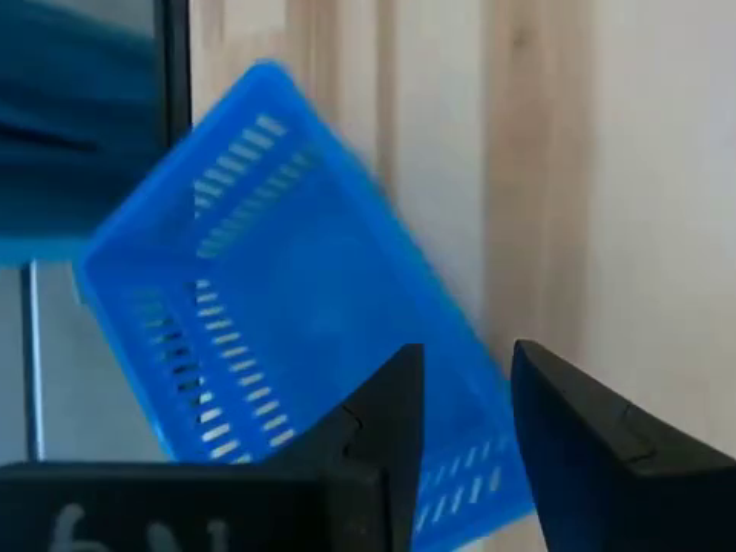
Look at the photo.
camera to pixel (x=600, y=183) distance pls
I'd say 17.3 cm.

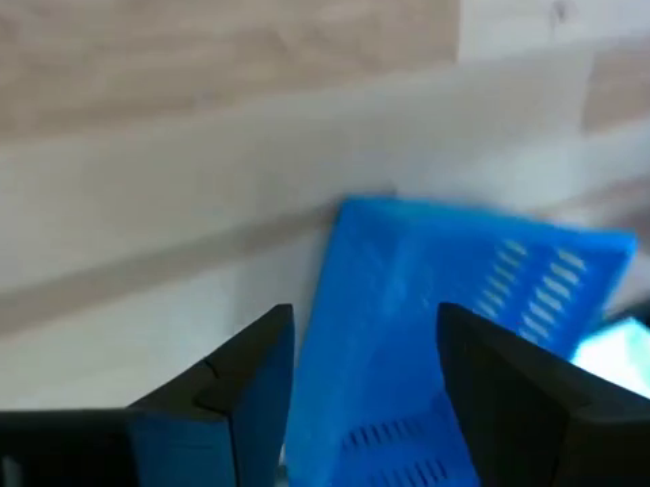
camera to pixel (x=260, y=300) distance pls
I'd say 17.9 cm.

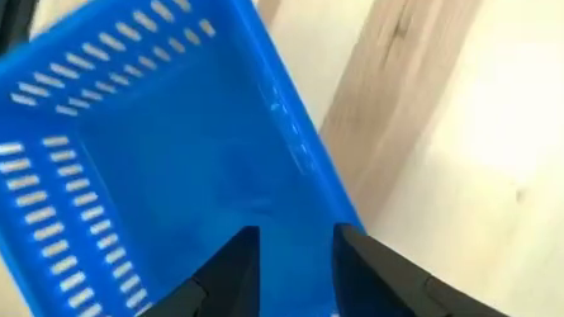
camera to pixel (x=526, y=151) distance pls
I'd say 17.1 cm.

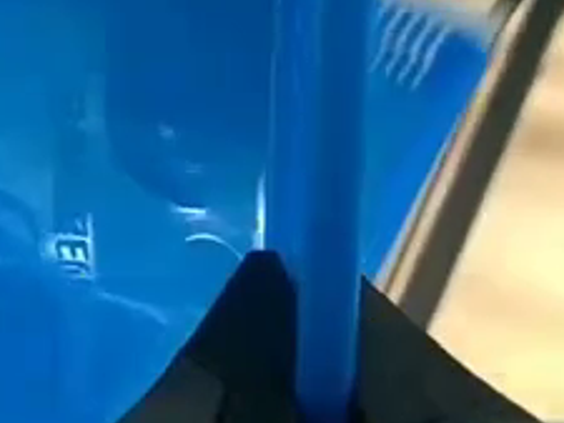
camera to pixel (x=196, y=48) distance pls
I'd say 17.1 cm.

